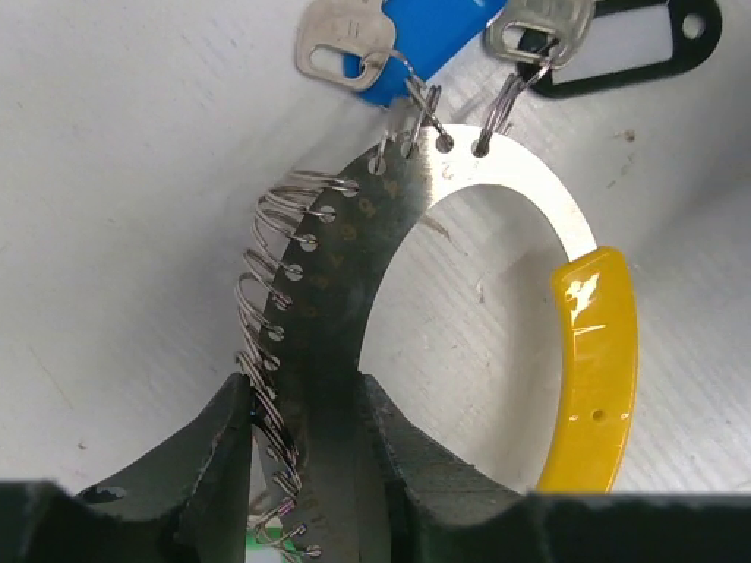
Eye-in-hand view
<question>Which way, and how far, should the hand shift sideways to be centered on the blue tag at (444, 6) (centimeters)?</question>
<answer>right 3.3 centimetres</answer>
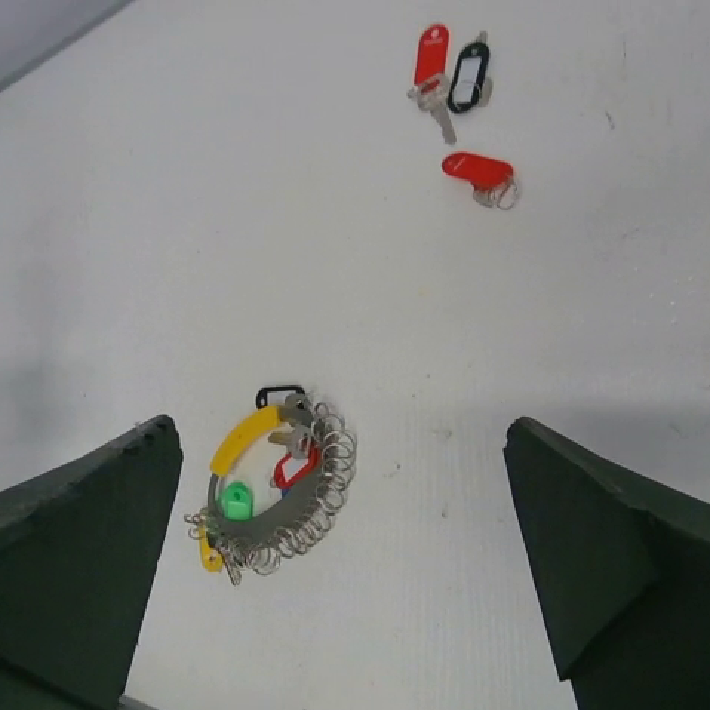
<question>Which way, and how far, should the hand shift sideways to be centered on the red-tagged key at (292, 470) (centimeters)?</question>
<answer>left 4.0 centimetres</answer>
